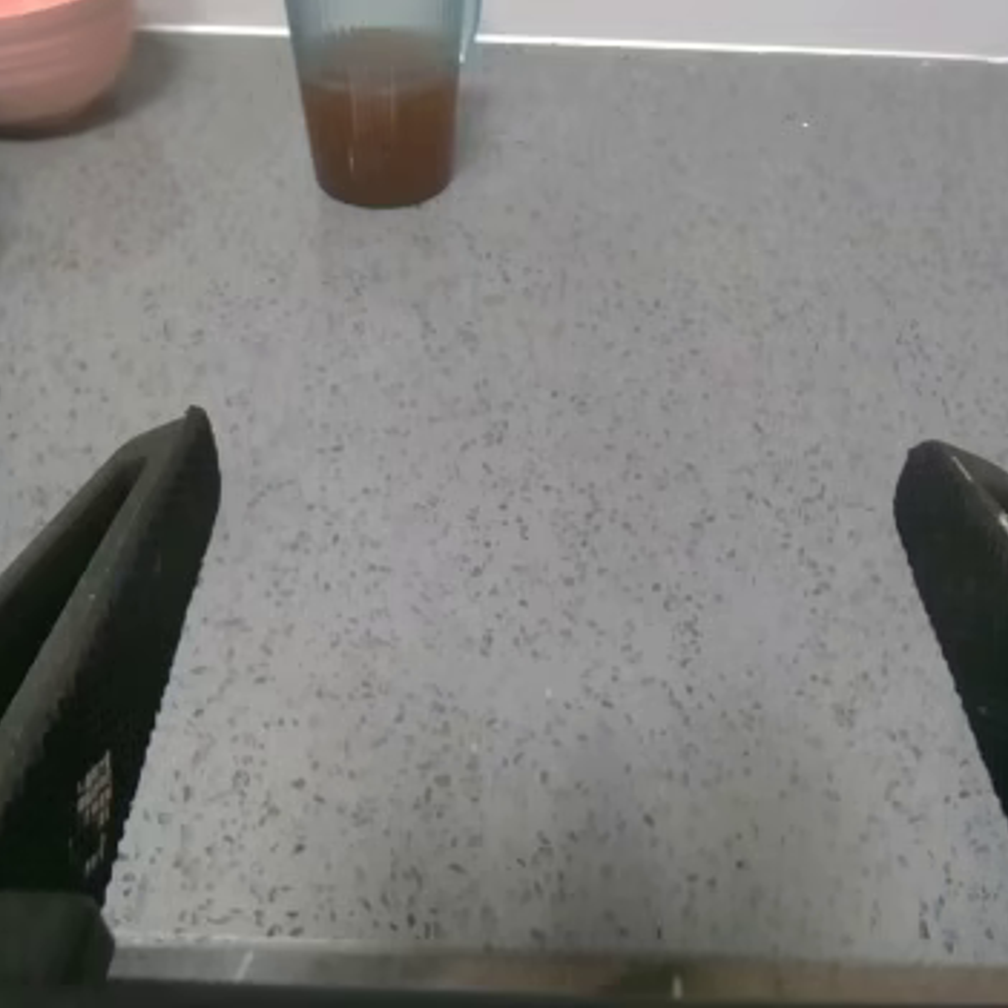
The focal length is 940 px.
Q1. How wide must the gripper open to fit around the liquid located at <377, 78>?
A1. 7 cm

Q2. camera to the liquid located at <377, 78> distance pls
A2. 41 cm

Q3. The bowl located at <7, 47> is how far from the camera?
A3. 45 cm

